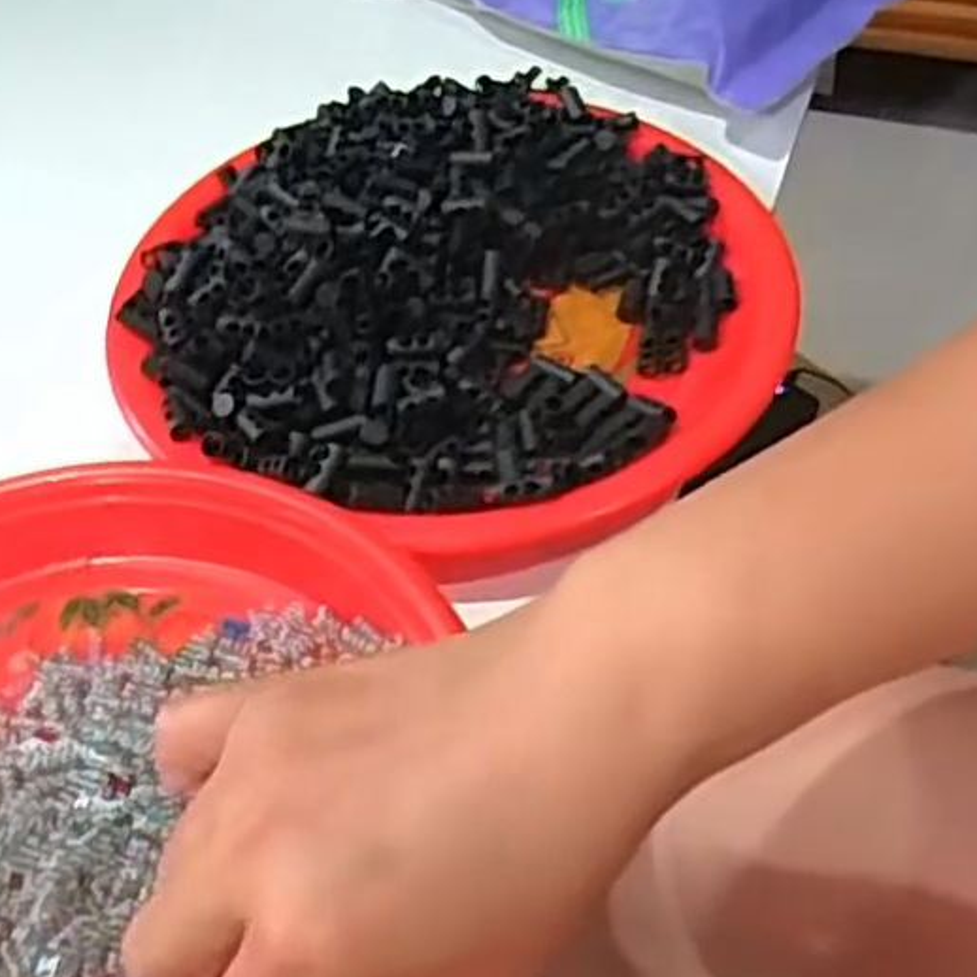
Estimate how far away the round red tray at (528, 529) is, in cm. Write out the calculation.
Edges: (106, 373), (802, 328)
Actual size ≈ 27.2 cm
Apparent size = sqrt((802 - 106)^2 + (373 - 328)^2) = 697 px
Focal length ≈ 1200 px
Depth = focal length * actual size / apparent size = 1200 * 27.2 / 697 = 46.8 cm
